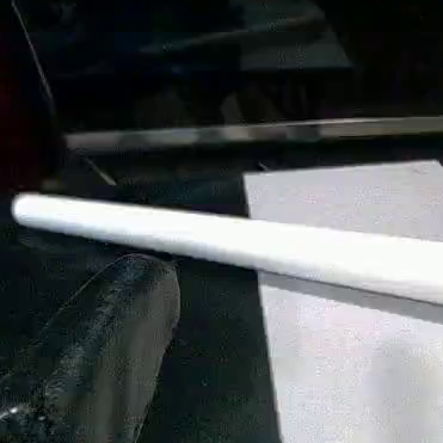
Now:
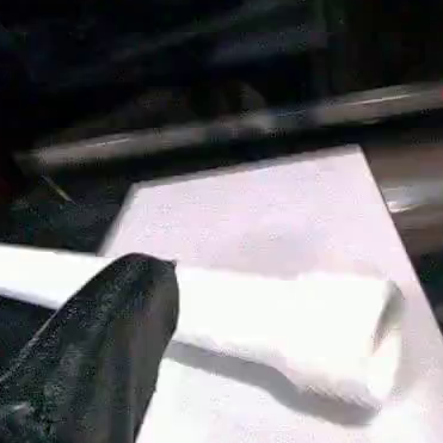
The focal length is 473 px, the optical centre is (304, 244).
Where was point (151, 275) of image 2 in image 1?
on the gripper
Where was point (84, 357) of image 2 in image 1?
on the gripper
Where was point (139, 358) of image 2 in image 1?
on the gripper
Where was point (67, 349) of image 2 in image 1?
on the gripper
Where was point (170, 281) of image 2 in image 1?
on the gripper
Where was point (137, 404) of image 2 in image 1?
on the gripper
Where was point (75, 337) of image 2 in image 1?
on the gripper
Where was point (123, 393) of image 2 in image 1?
on the gripper
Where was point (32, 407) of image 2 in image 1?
on the gripper
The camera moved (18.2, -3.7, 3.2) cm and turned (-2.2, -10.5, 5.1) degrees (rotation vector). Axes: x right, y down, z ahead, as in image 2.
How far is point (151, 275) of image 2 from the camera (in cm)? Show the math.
Same point in image 1: it moves with the camera, so can't triangulate
Depth by eye ≈ 9.0 cm
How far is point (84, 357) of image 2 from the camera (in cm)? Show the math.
Same point in image 1: it moves with the camera, so can't triangulate
Depth by eye ≈ 7.0 cm
